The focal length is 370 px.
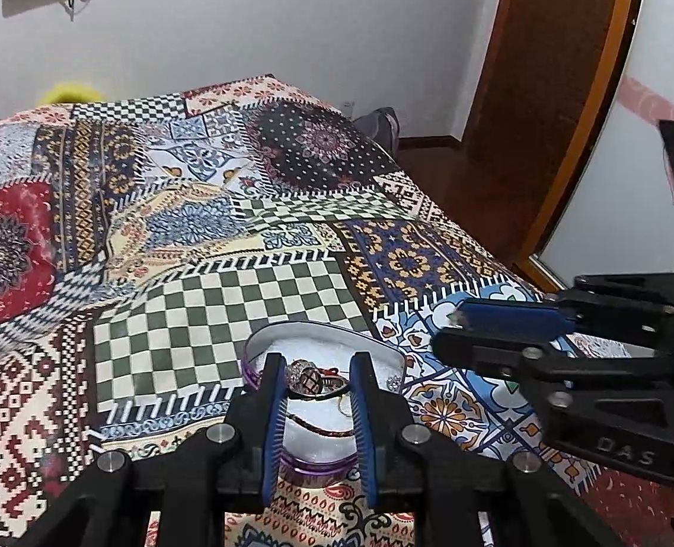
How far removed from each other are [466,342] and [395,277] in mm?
191

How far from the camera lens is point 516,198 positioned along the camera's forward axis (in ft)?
5.808

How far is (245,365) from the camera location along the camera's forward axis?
0.661ft

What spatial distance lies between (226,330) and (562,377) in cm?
21.4

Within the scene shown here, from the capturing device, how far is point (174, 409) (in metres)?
0.200

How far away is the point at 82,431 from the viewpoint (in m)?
0.173

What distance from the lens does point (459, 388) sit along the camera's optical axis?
0.244 metres

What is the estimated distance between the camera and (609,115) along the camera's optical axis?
0.821 m

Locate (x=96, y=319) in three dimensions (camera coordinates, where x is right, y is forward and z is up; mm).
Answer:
(-180, 230, -35)

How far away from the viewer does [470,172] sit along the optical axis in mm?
1980

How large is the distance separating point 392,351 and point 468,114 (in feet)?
7.111

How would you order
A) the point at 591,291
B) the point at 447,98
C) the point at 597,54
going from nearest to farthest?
the point at 591,291
the point at 597,54
the point at 447,98

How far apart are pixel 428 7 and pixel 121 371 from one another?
1930 mm

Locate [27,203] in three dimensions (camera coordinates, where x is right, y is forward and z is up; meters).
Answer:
(-0.433, 0.367, 0.100)

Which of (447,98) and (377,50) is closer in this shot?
(377,50)

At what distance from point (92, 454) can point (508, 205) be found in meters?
2.000

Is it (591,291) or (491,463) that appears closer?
(491,463)

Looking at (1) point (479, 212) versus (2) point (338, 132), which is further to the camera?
(1) point (479, 212)

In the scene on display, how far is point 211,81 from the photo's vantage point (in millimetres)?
1212

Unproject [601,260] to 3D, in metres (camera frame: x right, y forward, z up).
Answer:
(0.886, 0.982, 0.042)

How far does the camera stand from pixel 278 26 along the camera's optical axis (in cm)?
118.0

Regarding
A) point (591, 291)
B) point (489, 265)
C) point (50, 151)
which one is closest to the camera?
point (591, 291)
